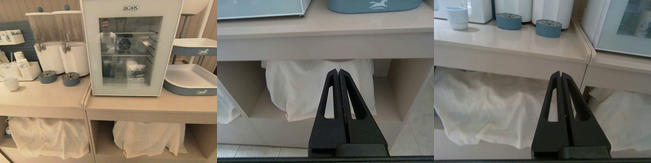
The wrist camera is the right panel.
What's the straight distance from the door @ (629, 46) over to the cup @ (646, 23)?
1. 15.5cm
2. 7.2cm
1.
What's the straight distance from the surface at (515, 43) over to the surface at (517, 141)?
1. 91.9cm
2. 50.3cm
2.
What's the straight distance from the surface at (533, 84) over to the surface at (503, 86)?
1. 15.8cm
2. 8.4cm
1.
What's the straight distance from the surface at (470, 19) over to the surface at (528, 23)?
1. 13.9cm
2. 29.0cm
2.
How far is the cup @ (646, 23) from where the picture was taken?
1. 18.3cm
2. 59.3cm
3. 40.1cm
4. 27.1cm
2.
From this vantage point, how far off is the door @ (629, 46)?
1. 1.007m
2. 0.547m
2.
